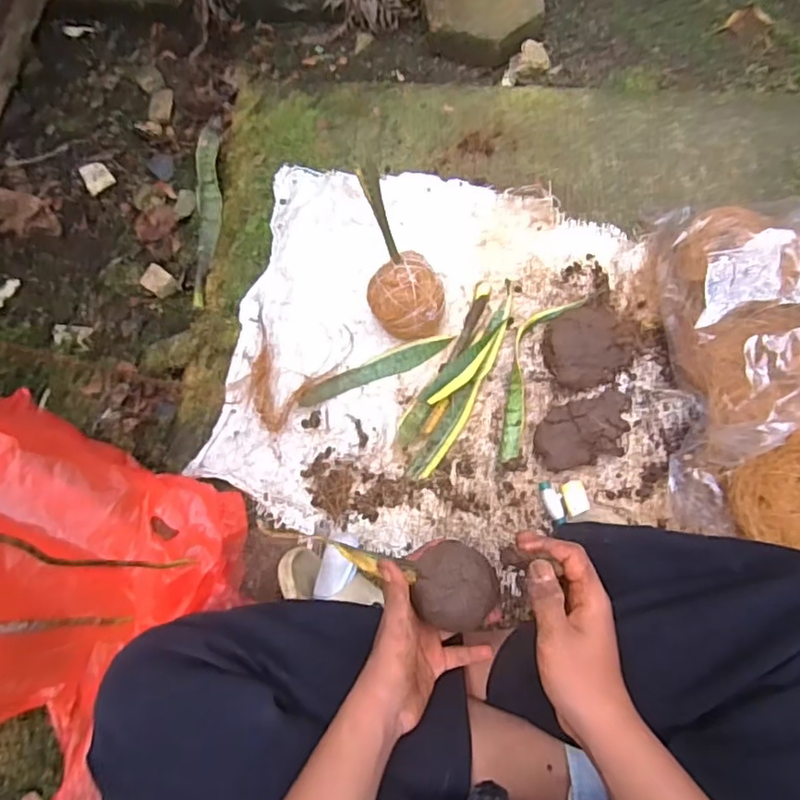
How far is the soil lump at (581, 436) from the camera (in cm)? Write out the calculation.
Opposite edges: (532, 440), (630, 409)
True size ~ 12.6 cm
Size in the image = sqrt((630 - 532)**2 + (440 - 409)**2) = 103 px
Focal length ~ 600 px
Depth = focal length * true size / size in the image = 600 * 12.6 / 103 = 73.4 cm
